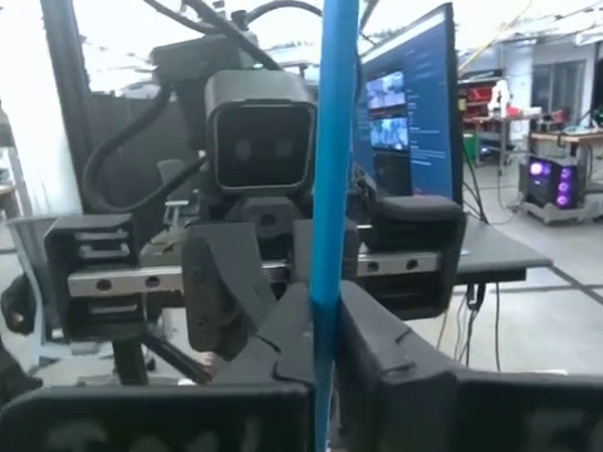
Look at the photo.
<question>distance from the surface at x=119, y=349 to the surface at x=586, y=128, in feet? Digits only.</question>
<answer>18.2</answer>
<question>Estimate the distance from the camera to the surface at x=341, y=55. Give it in feet. Digits only.</question>
<answer>0.2</answer>
<question>Is it the case that the surface at x=28, y=96 is closer to the camera than the surface at x=519, y=212?</question>
<answer>Yes</answer>
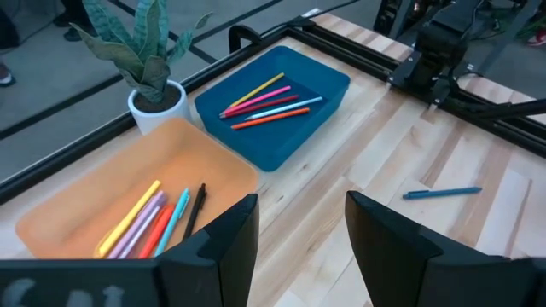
<question>distance from the surface at x=316, y=201 to the surface at x=428, y=156, in feet? Digits only.</question>
<answer>0.8</answer>
<question>Estimate the distance from the camera to the surface at x=5, y=228. Give it in feet. Digits only.</question>
<answer>1.3</answer>
<question>Is it the case that the surface at x=310, y=239 is closer to the camera than the surface at x=428, y=156?</question>
<answer>Yes</answer>
